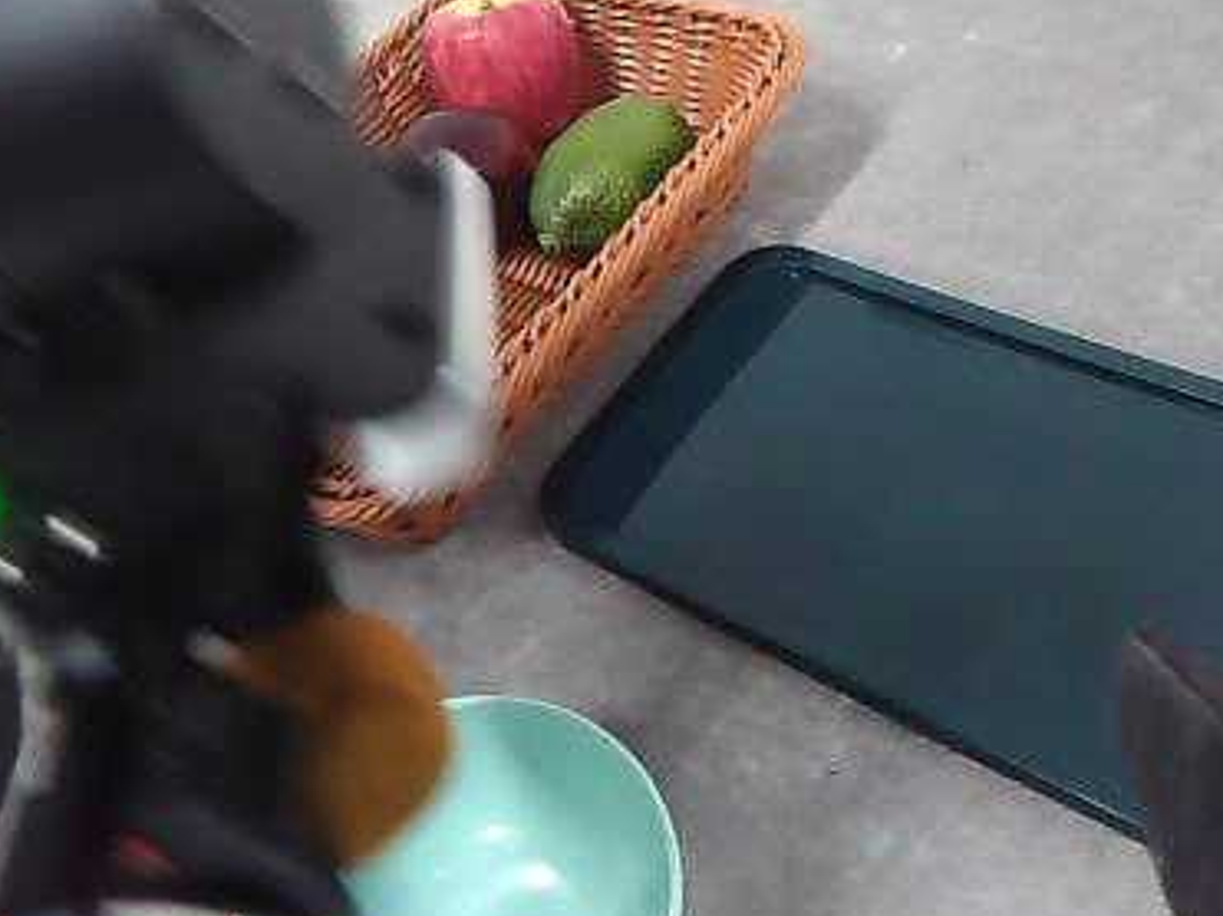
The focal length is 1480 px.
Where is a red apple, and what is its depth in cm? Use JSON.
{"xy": [499, 47], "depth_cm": 62.3}
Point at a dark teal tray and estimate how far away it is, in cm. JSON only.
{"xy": [931, 495], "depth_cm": 50.2}
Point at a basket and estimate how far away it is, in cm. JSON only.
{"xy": [720, 57], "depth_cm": 62.6}
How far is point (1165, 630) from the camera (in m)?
0.449
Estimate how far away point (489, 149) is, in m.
0.591
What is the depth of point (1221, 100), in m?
0.614
